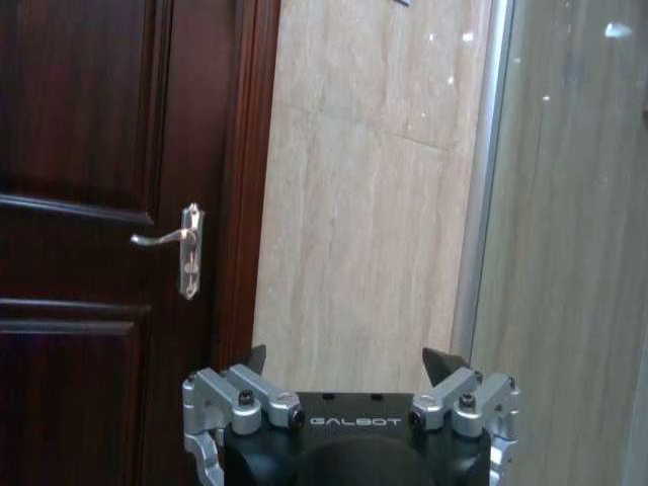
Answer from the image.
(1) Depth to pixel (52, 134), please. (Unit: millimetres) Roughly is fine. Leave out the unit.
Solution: 611
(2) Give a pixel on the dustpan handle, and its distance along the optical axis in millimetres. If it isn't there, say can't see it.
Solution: can't see it
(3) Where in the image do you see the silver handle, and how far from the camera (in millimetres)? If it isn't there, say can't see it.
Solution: (189, 239), 690 millimeters
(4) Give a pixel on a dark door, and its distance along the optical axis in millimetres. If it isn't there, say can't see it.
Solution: (102, 203), 648 millimeters
